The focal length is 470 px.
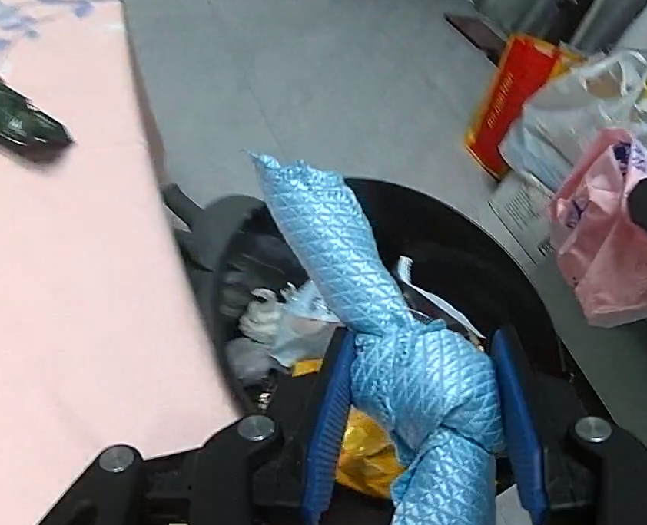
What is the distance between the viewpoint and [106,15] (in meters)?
0.355

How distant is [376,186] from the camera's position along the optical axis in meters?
0.324

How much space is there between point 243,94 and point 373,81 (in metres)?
0.407

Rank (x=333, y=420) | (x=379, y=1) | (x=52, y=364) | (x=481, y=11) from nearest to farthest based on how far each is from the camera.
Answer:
(x=333, y=420)
(x=52, y=364)
(x=379, y=1)
(x=481, y=11)

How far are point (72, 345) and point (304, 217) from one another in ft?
0.492

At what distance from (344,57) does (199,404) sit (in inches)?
49.52

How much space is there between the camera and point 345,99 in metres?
1.148

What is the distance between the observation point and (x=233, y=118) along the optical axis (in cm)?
96.9

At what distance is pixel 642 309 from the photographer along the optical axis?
0.131 m

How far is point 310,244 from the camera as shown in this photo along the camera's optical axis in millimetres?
120

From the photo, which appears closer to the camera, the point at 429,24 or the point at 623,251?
the point at 623,251

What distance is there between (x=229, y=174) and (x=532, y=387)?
2.757ft

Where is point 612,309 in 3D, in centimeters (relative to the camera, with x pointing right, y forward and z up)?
(9.7, 13.8, -1.8)

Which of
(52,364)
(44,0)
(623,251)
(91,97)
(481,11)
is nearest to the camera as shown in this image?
(623,251)

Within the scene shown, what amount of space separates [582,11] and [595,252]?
1.712 meters

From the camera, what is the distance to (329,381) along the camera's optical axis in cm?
9.5

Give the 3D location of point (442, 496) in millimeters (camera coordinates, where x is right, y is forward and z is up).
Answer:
(22, 86, -48)

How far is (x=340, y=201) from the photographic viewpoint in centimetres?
12.5

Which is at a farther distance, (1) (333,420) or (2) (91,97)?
(2) (91,97)

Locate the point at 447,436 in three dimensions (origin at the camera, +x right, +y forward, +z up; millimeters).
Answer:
(25, 95, -38)

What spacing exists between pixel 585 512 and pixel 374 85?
4.246ft

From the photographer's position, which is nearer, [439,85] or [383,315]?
[383,315]

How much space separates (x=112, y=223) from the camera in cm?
24.6
